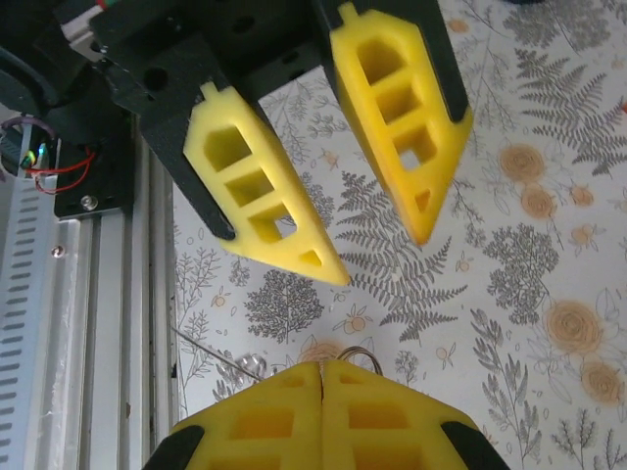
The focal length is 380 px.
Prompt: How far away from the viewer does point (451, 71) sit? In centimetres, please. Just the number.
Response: 9.4

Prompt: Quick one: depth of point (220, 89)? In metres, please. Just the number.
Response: 0.094

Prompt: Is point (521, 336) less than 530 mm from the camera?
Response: Yes

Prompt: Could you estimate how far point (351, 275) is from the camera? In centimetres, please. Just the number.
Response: 31.8

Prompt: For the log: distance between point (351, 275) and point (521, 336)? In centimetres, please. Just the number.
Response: 13.9

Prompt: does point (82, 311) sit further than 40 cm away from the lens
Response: No

